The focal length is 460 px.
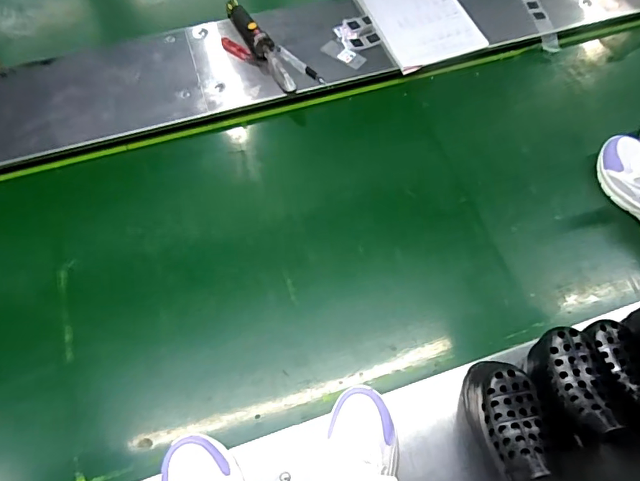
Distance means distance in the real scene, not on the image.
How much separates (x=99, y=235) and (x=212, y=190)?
19.1 cm

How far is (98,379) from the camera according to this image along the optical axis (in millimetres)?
649

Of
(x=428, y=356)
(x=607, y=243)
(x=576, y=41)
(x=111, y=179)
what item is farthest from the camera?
(x=576, y=41)

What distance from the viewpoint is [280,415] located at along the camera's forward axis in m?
0.615

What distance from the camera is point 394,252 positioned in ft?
2.402

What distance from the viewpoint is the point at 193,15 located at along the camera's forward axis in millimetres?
2453

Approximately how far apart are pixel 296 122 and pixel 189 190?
0.232m

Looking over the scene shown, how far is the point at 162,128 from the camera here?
2.850ft

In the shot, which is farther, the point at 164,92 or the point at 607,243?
the point at 164,92

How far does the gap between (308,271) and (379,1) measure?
0.596 meters

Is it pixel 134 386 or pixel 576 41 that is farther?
pixel 576 41

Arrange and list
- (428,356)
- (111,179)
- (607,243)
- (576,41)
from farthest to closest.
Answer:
(576,41) > (111,179) > (607,243) > (428,356)

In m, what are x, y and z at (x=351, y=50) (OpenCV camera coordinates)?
(0.063, -0.369, 0.921)

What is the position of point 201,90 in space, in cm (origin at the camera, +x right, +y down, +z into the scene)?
(-21.5, -27.3, 88.2)

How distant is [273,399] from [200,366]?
0.389 feet

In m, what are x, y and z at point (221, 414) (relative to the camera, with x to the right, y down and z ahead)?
(-0.136, 0.240, 0.625)

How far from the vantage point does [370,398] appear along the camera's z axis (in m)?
0.549

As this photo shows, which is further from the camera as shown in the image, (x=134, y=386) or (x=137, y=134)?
(x=137, y=134)

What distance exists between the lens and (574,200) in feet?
2.475

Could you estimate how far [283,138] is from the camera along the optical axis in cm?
85.0

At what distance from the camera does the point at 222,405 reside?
636mm

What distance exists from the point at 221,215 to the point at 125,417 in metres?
0.335

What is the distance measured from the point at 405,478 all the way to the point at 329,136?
58.3 centimetres
